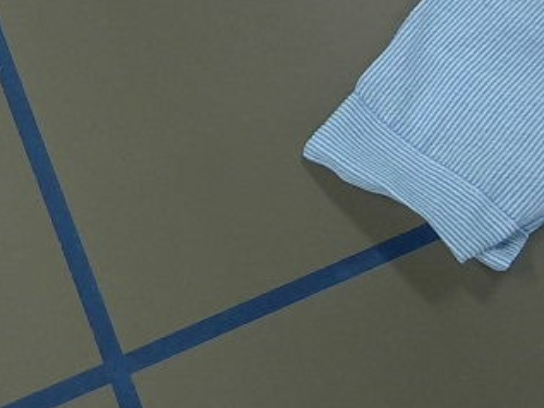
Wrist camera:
- depth of the spot at pixel 536,158: 40.0 centimetres
- direct distance the spot at pixel 239,117–the spot at pixel 126,268: 9.5 centimetres
- the spot at pixel 386,6 depth: 42.0 centimetres
- the spot at pixel 239,117 observed depth: 41.0 centimetres
